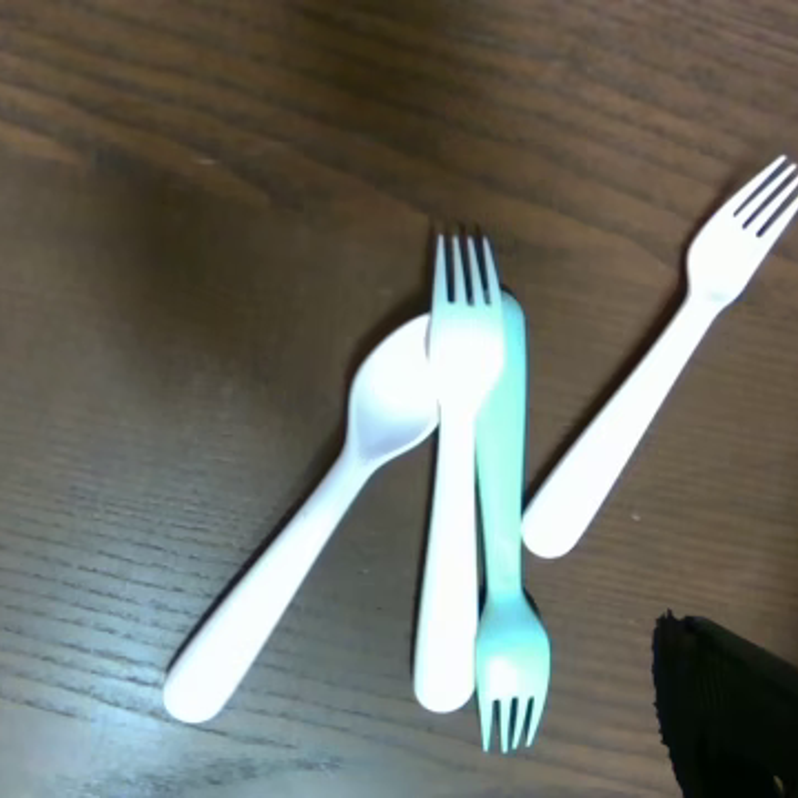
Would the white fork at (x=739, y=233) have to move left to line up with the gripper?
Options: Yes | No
Yes
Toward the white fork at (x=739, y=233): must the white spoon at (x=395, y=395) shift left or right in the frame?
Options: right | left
right
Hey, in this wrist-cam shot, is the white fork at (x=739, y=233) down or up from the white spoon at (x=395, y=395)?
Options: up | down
up
